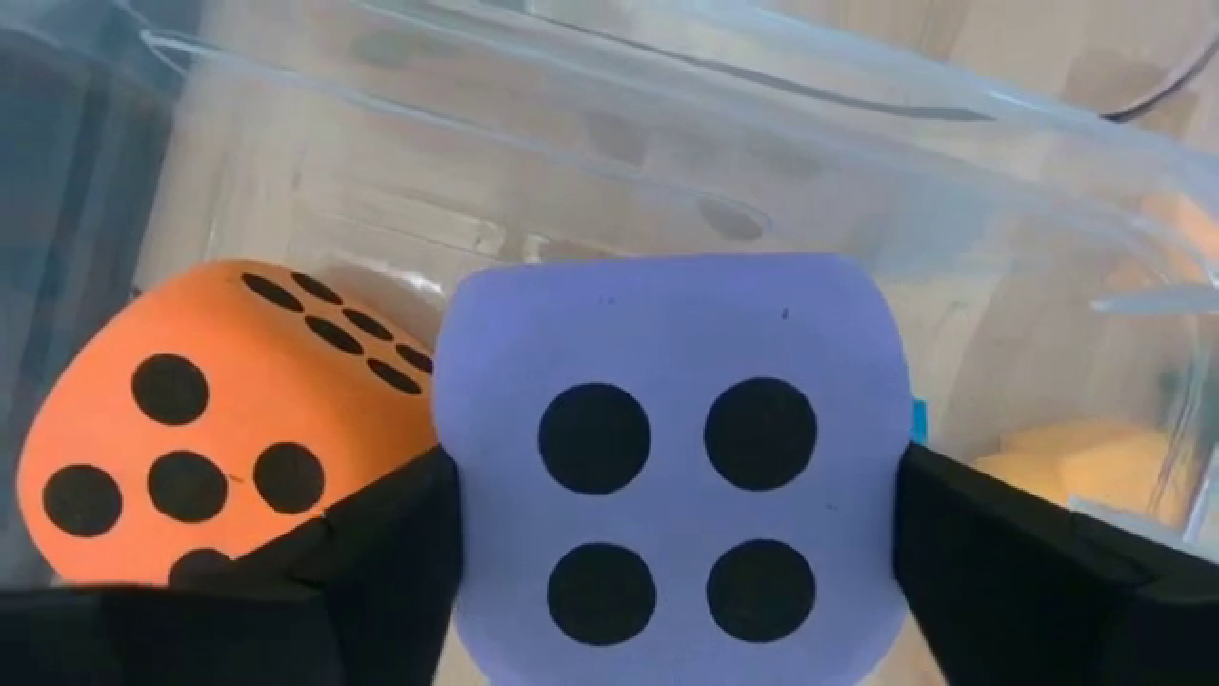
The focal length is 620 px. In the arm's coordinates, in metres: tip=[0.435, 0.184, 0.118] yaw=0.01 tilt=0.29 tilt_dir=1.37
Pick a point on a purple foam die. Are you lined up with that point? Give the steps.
Purple foam die: pixel (665, 500)
Where the gripper would land: (671, 457)
Gap right in the picture ≈ -0.003 m
Gap up in the picture ≈ -0.003 m
Picture right, in the arm's axes = (cos(yaw), sin(yaw)) = (cos(0.01), sin(0.01)) = (1.000, 0.010)
Picture up, in the arm's axes = (-sin(yaw), cos(yaw)) = (-0.010, 1.000)
Move = gap right × picture right + gap up × picture up = -0.003 × (1.000, 0.010) + (-0.003) × (-0.010, 1.000) = (-0.003, -0.003) m
Target = tip + move = (0.435, 0.184) + (-0.003, -0.003) = (0.432, 0.181) m
Distance to move = √((-0.003)² + (-0.003)²) = 0.004 m
Lined up (within 0.02 m)? 0.004 < 0.02, so yes
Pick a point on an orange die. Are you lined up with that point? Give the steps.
Orange die: pixel (210, 448)
Where the gripper would land: (671, 457)
Gap right in the picture ≈ -0.099 m
Gap up in the picture ≈ -0.005 m
Picture right, in the arm's axes = (cos(yaw), sin(yaw)) = (cos(0.01), sin(0.01)) = (1.000, 0.010)
Picture up, in the arm's axes = (-sin(yaw), cos(yaw)) = (-0.010, 1.000)
Move = gap right × picture right + gap up × picture up = -0.099 × (1.000, 0.010) + (-0.005) × (-0.010, 1.000) = (-0.099, -0.006) m
Target = tip + move = (0.435, 0.184) + (-0.099, -0.006) = (0.336, 0.178) m
Distance to move = √((-0.099)² + (-0.006)²) = 0.099 m
Lined up (within 0.02 m)? 0.099 ≥ 0.02, so no
